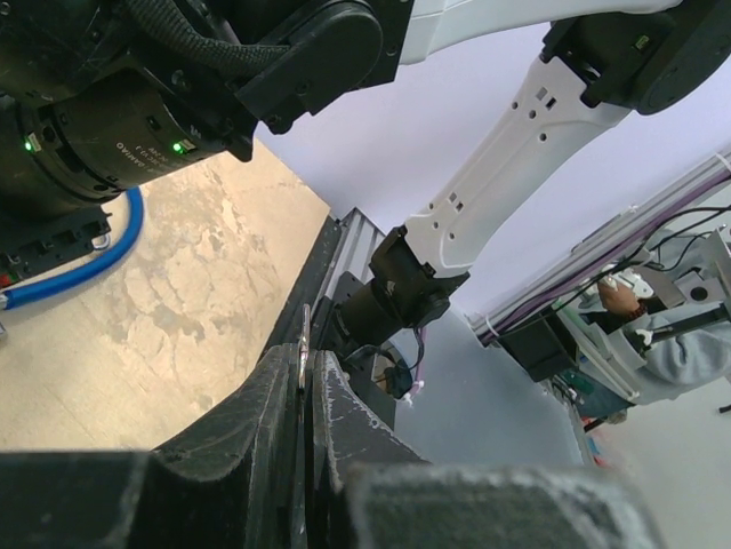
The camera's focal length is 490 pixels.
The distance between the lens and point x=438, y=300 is 480 millimeters.
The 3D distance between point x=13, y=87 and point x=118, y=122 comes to 34 millimeters.
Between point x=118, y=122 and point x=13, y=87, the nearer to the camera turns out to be point x=13, y=87.
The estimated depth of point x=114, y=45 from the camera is 148 millimeters.
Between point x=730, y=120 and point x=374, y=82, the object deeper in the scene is point x=730, y=120.
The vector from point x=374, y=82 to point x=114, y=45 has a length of 97 millimeters.
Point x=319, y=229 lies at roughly 688 millimeters from the camera.
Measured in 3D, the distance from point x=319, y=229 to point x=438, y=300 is 263 millimeters.
